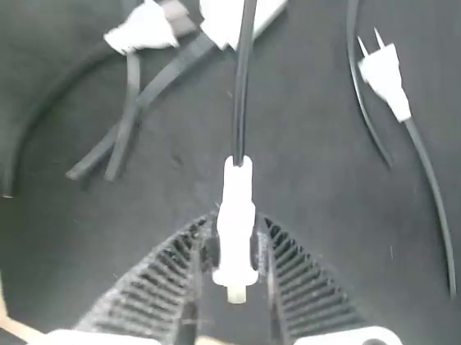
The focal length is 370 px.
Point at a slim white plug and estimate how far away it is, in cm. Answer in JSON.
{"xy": [236, 198], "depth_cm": 12.2}
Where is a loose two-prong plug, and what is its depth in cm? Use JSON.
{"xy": [385, 73], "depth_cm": 25.3}
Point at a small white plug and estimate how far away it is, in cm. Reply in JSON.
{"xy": [143, 29], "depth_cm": 24.3}
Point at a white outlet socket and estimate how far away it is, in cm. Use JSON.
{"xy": [225, 14], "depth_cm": 24.1}
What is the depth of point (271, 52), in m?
0.259
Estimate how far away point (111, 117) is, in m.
0.254
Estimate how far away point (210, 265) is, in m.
0.118
